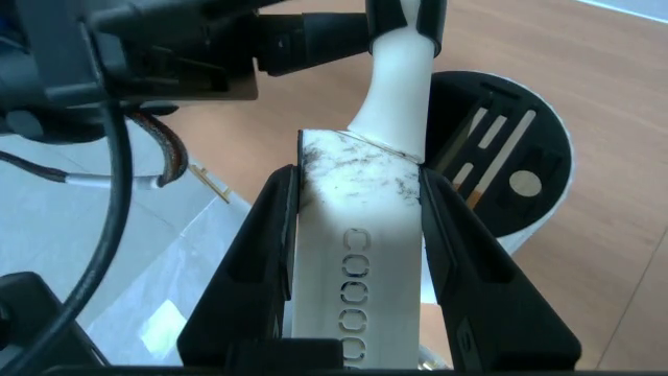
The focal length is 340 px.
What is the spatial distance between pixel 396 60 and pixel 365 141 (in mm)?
31

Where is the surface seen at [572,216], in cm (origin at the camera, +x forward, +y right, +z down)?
(39.4, 27.8, 3.6)

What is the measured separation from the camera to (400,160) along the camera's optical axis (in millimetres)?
111

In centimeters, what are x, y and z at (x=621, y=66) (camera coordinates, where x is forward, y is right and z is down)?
(47.9, 40.7, -16.8)

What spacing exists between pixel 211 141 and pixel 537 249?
49.1 centimetres

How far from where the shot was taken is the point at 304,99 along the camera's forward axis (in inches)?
22.45

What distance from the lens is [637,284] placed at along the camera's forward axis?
35.5cm

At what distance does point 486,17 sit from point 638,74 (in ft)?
0.771

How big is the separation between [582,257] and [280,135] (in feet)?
1.405

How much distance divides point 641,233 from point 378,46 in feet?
1.387

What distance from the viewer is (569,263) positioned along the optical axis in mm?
375

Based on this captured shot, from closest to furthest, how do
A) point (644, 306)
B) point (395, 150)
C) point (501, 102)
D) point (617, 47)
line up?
point (395, 150)
point (501, 102)
point (644, 306)
point (617, 47)

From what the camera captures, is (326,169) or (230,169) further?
(230,169)

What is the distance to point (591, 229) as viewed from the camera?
1.261ft

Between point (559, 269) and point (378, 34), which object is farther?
point (559, 269)

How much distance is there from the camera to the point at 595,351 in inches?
13.30

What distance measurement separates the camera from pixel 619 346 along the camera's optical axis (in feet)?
1.102

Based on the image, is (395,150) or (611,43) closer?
(395,150)

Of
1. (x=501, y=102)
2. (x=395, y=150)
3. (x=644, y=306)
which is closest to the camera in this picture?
(x=395, y=150)

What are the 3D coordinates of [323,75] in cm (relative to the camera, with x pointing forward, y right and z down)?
(58.4, -1.6, -18.8)

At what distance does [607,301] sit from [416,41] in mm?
388

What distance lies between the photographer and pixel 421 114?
11.7 centimetres

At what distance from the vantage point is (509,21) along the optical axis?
1.848ft
